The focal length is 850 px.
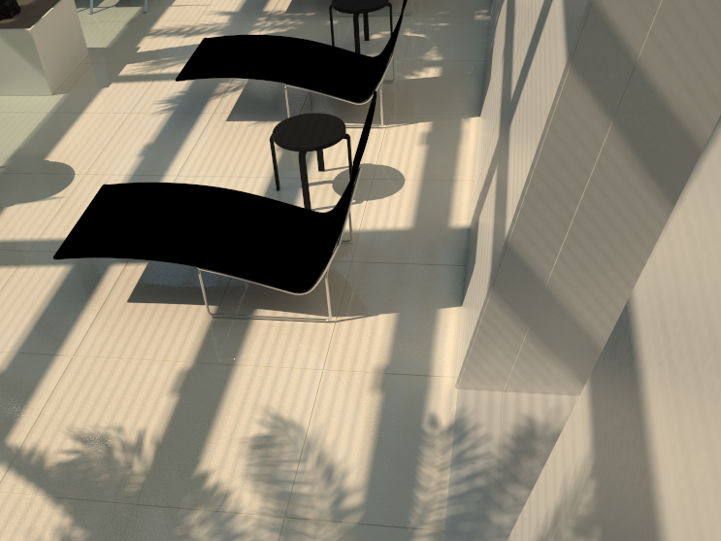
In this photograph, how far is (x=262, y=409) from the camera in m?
4.88

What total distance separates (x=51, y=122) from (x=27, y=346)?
11.0ft

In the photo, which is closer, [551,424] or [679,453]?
[679,453]

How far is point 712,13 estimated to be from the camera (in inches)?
140

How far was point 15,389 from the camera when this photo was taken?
5147 millimetres

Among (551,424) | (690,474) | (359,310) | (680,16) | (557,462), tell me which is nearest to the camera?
(690,474)

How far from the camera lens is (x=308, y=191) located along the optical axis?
6.52 m

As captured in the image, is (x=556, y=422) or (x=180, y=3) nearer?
(x=556, y=422)

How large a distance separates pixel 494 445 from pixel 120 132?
495 centimetres

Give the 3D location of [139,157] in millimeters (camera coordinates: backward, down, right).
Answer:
(-7493, -958, -1917)

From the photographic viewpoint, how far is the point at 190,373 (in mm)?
5188

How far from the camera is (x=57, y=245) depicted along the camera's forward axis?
21.2ft

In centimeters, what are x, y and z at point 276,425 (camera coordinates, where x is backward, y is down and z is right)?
(-477, 89, -48)

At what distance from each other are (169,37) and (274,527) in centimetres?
692

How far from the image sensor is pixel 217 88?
8527mm

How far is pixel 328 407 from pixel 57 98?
5.27 metres

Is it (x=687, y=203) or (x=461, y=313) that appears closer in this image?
(x=687, y=203)

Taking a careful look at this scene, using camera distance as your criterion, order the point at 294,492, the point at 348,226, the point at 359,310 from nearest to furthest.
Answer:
the point at 294,492 → the point at 359,310 → the point at 348,226

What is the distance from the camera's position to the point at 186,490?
14.5 feet

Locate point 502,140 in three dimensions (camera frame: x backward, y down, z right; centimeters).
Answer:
(-551, -80, 89)

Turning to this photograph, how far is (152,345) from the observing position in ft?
17.8

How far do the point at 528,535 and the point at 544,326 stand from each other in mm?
2306

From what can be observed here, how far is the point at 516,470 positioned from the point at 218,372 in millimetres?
1918
